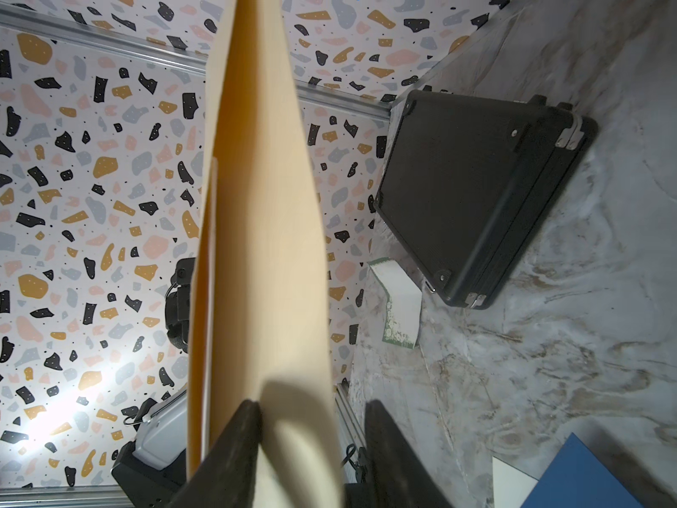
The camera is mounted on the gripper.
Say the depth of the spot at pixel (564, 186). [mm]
296
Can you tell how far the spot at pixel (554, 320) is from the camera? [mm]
293
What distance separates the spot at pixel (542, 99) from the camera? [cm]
28
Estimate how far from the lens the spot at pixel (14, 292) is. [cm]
62
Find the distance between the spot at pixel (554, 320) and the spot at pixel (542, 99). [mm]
193
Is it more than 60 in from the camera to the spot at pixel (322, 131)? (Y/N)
N
